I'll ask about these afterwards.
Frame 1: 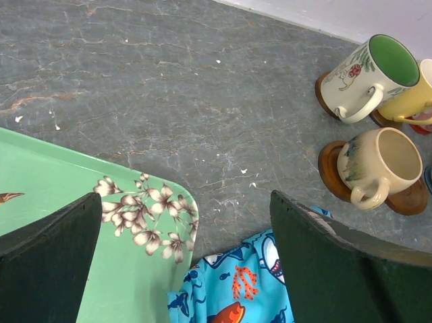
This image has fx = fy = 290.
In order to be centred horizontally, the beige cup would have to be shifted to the left.
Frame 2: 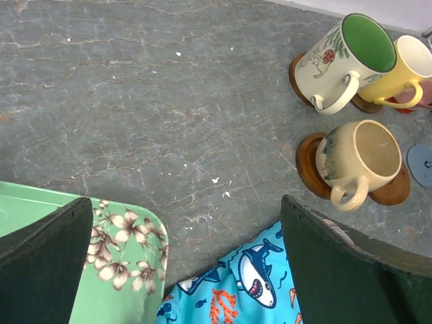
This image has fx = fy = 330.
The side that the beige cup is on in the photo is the right.
